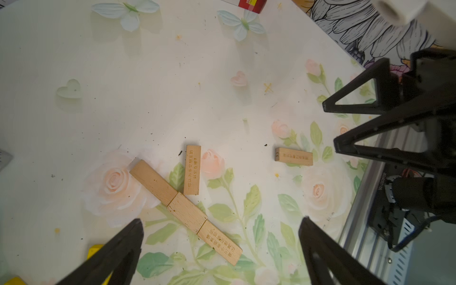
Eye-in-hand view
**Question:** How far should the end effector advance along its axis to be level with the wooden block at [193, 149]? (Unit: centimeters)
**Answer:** ~17.1 cm.

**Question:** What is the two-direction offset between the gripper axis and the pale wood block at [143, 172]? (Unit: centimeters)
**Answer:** 12.2 cm to the left, 6.7 cm down.

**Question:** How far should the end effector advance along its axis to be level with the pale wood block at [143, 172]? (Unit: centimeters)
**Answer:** ~13.4 cm.

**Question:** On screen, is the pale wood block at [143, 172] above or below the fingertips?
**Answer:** Above.

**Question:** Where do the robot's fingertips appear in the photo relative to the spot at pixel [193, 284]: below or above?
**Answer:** Above.

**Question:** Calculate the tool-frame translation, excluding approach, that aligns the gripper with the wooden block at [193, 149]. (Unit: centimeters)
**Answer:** 4.9 cm to the left, 5.1 cm down.

